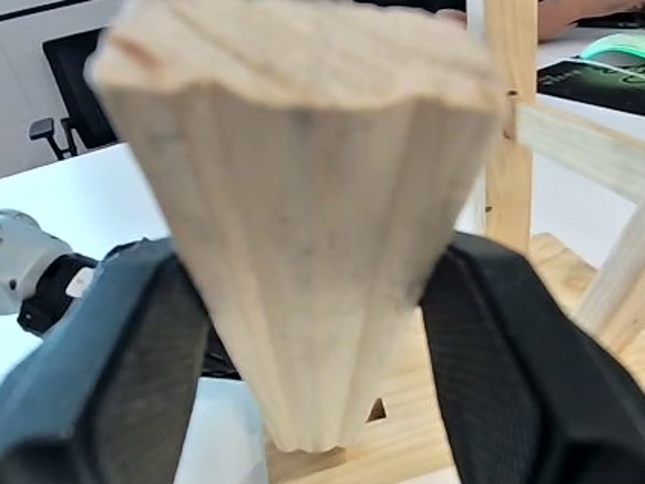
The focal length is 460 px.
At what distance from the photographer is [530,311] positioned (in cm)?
6.5

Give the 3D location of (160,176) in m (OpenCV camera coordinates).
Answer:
(-0.022, -0.009, 0.062)

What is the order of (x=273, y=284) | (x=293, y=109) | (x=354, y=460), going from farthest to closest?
(x=354, y=460), (x=273, y=284), (x=293, y=109)

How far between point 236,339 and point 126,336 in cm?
3.9

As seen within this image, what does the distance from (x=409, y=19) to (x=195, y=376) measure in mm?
69

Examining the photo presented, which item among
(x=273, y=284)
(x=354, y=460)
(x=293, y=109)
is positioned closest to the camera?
(x=293, y=109)

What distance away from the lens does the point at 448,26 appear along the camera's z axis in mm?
66

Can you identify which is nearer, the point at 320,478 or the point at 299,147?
the point at 299,147

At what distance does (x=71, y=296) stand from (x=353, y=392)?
0.712 feet

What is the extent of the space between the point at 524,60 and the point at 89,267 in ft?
0.887

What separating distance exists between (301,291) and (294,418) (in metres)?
0.075

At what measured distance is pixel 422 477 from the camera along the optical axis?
25.3cm

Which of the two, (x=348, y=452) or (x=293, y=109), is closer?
(x=293, y=109)

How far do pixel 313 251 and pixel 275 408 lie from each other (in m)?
0.081

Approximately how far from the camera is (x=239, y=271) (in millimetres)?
76

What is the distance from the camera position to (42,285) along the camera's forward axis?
10.94 inches

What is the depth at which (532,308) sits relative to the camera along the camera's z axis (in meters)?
0.066

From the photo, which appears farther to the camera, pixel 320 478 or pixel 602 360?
pixel 320 478

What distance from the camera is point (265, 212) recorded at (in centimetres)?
6.6

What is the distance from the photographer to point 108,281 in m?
0.069

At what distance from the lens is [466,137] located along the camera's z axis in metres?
0.063

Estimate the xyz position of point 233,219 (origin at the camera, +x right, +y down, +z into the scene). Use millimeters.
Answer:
(-13, -3, 67)

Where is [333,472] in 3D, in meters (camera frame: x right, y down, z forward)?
(0.005, 0.114, 0.235)
